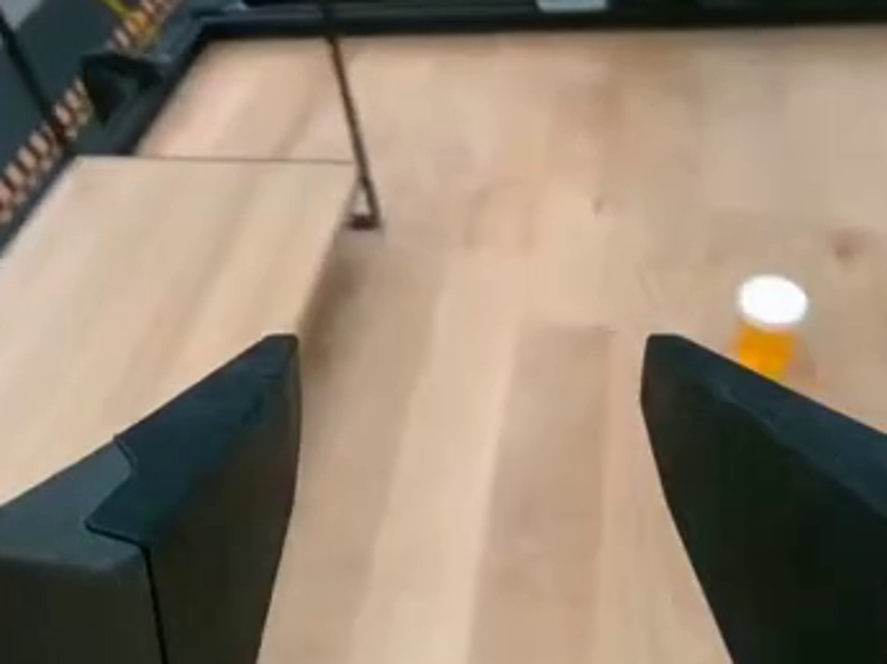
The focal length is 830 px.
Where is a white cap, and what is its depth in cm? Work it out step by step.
Pixel: (770, 293)
Edge pixels: (739, 302), (806, 302)
Apparent size = 806 - 739 = 67 px
Real size ≈ 2.6 cm
Distance = focal length × real size / apparent size = 830 × 2.6 / 67 = 32.2 cm
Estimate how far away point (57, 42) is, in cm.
258.3
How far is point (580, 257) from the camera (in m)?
0.463
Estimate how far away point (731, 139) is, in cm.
51.1
